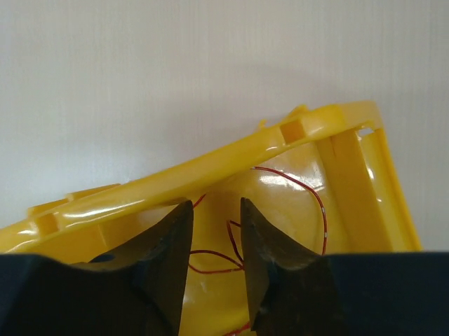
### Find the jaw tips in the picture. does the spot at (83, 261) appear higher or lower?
In the picture, the spot at (83, 261) appears lower than the jaw tips.

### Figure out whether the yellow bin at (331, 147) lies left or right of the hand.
Right.

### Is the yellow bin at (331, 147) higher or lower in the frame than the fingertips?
The yellow bin at (331, 147) is higher in the frame.

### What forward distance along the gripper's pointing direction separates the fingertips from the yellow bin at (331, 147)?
The yellow bin at (331, 147) is 2.5 centimeters ahead.

